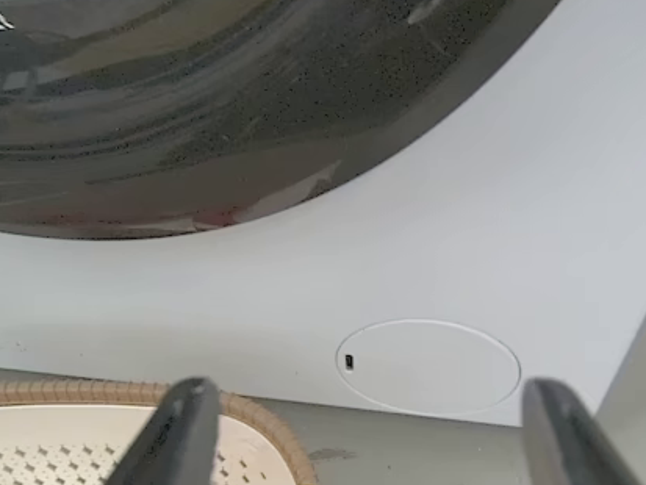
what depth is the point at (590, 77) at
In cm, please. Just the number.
30.5
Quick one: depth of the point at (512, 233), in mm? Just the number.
376
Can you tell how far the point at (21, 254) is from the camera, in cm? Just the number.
46.2
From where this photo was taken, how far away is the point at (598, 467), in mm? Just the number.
87
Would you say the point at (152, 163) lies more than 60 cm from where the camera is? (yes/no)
No.
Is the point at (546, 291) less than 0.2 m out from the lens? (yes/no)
No.
